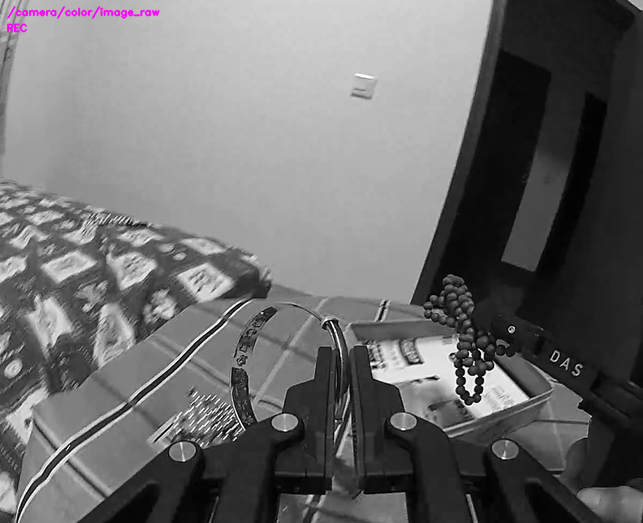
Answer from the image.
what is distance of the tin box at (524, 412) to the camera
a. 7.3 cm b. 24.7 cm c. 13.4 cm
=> b
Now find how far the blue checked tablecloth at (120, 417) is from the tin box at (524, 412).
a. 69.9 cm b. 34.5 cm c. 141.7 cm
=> b
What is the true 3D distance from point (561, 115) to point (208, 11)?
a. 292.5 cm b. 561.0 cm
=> a
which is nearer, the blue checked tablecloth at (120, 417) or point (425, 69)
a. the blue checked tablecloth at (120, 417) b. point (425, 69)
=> a
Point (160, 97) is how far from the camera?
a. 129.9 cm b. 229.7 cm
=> a
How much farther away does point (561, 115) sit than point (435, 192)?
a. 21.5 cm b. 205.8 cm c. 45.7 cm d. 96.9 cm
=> d
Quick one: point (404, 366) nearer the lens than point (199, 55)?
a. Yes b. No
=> a
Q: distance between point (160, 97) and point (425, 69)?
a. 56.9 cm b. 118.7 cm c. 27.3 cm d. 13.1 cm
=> b
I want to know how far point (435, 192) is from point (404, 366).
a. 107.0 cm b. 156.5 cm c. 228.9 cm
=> a
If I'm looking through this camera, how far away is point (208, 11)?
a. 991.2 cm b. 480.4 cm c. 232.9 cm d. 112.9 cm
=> d
